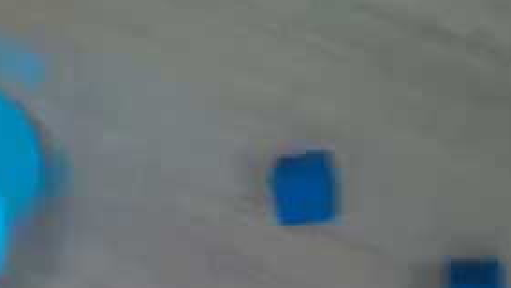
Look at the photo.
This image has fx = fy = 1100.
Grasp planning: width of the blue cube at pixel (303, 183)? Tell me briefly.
Side to side, the width of the blue cube at pixel (303, 183) is about 2.9 centimetres.
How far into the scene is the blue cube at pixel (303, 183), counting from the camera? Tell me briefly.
The blue cube at pixel (303, 183) is at a depth of 49.8 centimetres.
